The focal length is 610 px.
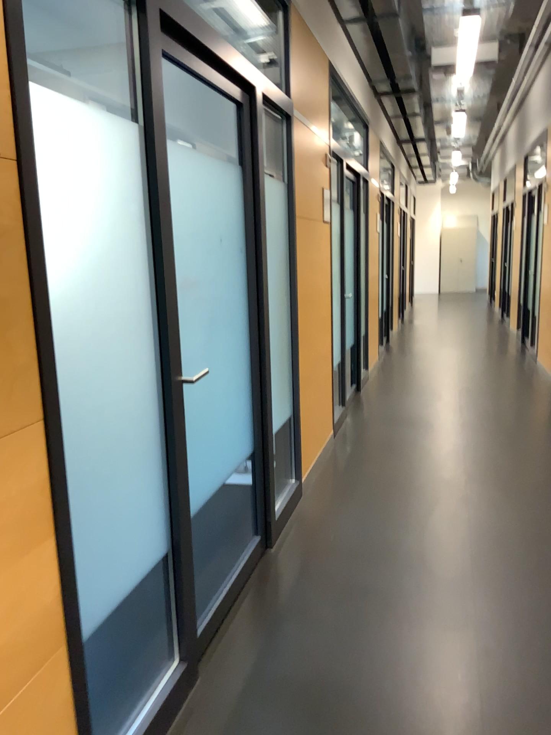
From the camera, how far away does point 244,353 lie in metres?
2.66

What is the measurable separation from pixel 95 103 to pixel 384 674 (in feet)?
6.28

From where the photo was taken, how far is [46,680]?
4.14 ft

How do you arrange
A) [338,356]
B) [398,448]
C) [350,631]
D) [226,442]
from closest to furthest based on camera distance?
[350,631]
[226,442]
[398,448]
[338,356]

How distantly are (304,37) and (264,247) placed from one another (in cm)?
163

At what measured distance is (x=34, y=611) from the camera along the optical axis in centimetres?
122

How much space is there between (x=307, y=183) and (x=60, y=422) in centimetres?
262

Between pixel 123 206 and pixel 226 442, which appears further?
pixel 226 442

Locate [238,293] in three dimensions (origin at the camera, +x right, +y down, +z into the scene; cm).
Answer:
(-16, -30, 256)

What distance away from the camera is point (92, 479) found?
145 cm

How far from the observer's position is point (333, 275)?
4.35 m

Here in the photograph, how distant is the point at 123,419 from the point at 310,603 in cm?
130

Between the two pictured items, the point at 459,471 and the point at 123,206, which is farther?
the point at 459,471

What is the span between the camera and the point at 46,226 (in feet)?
4.12

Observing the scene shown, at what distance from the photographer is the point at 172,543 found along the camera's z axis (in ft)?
6.18

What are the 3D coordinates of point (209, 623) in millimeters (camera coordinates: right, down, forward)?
(-252, 968, 2287)

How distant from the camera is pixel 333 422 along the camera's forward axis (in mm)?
4633

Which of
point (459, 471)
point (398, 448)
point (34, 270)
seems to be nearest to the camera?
point (34, 270)

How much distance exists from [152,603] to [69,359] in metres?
1.48

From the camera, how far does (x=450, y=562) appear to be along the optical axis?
8.95 feet

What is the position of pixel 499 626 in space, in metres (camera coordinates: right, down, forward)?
(0.83, 0.97, 2.28)

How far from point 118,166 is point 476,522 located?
2.48 metres

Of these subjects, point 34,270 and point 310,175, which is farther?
point 310,175
